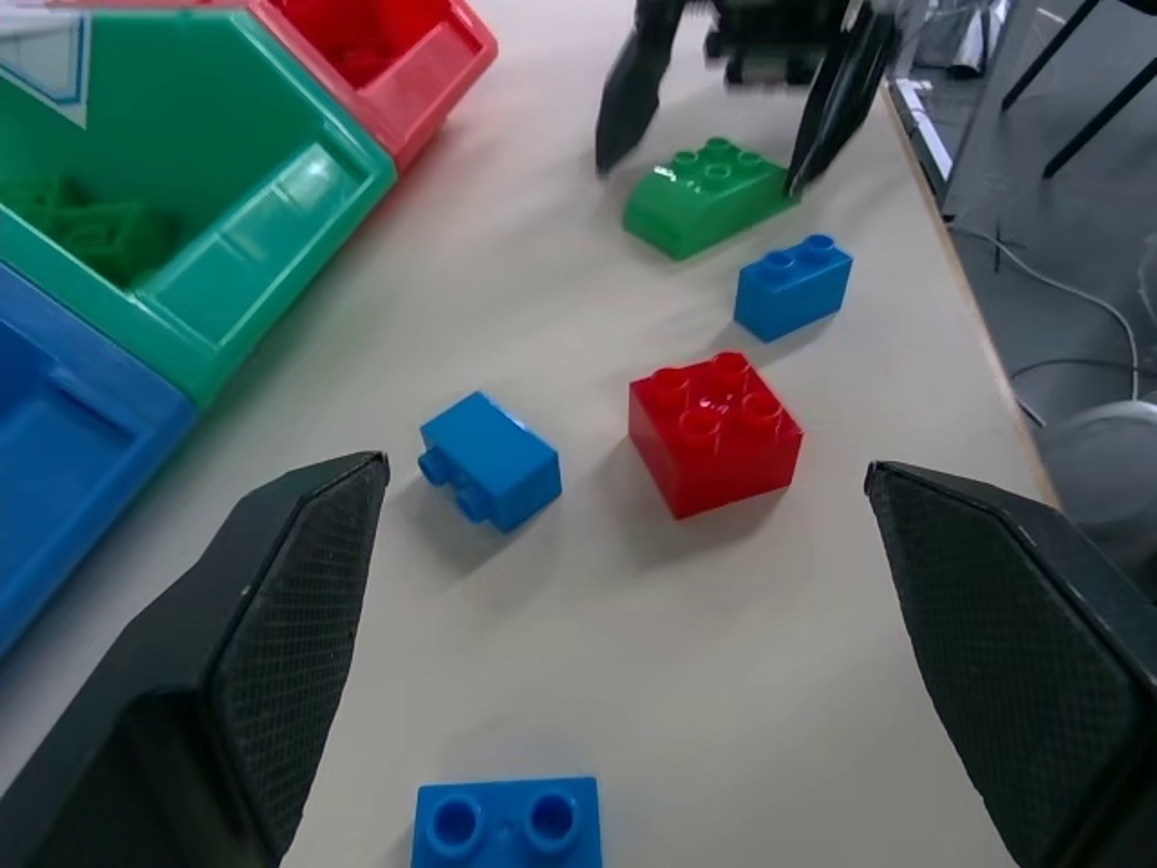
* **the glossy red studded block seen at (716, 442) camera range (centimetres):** 16.5
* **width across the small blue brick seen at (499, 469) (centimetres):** 2.4
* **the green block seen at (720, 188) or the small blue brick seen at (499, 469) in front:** small blue brick
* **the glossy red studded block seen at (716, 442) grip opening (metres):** 0.037
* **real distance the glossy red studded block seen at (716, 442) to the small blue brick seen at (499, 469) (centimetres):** 5.2
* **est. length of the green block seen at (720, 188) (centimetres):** 5.8
